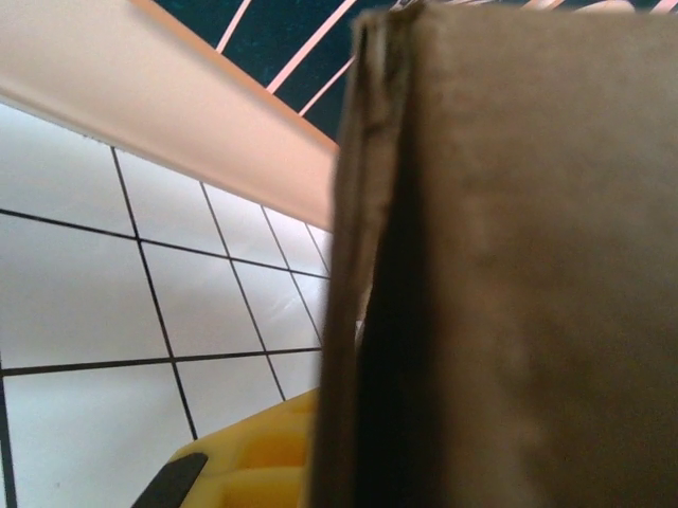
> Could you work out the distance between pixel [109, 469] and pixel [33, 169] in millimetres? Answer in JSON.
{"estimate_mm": 199}
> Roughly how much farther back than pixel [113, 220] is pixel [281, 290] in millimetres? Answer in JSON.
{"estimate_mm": 139}
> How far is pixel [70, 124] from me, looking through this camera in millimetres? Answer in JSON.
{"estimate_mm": 331}
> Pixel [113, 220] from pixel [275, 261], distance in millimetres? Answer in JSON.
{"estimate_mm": 195}
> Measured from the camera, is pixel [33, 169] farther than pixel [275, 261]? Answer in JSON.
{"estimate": false}
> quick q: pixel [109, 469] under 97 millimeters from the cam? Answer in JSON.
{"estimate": false}
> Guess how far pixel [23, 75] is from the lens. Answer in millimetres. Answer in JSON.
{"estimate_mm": 307}
